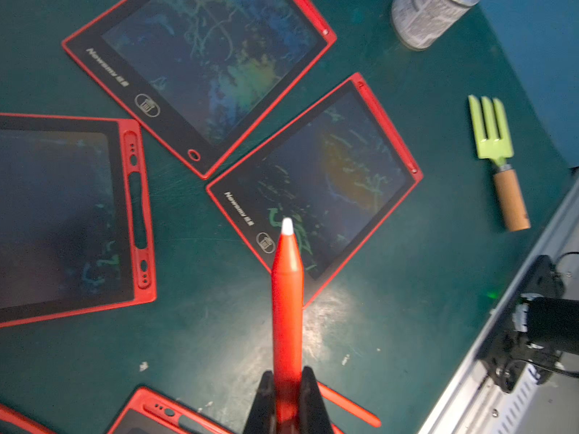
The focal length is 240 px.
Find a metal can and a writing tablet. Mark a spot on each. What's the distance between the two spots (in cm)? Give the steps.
Metal can: pixel (421, 18), depth ~ 27.2 cm
Writing tablet: pixel (332, 174), depth ~ 26.0 cm
Offset in the image plane ~ 19.5 cm
Depth offset = 27.2 - 26.0 = 1.2 cm
Total distance = sqrt(offset in the image plane**2 + depth offset**2) = sqrt(19.5**2 + 1.2**2) = 19.5 cm
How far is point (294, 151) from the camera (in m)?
0.25
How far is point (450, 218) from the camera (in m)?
0.31
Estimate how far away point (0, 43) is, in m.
0.18
